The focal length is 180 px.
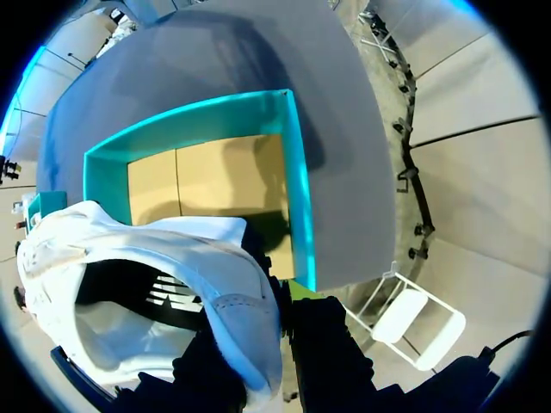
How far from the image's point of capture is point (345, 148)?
330mm

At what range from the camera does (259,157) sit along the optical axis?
0.326 m

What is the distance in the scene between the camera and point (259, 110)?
0.738 ft

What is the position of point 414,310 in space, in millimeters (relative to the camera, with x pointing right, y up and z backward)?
(915, -648, -784)

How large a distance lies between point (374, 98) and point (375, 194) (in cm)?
23.2

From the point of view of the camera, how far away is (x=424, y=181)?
96.2 cm

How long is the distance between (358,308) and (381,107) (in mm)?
1618

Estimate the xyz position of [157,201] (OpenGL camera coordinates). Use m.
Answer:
(-0.245, 0.019, -0.326)

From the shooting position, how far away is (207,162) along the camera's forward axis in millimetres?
324

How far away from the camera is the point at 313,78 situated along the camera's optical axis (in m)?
0.316

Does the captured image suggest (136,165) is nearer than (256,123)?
No

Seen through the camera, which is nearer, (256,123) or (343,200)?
(256,123)

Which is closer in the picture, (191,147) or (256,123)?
(256,123)

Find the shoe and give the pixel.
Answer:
[172,258]

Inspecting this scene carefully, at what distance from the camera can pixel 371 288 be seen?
1188 mm

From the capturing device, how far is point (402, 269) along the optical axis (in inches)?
46.90

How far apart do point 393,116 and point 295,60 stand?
126.4 cm

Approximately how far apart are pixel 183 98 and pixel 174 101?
0.025m
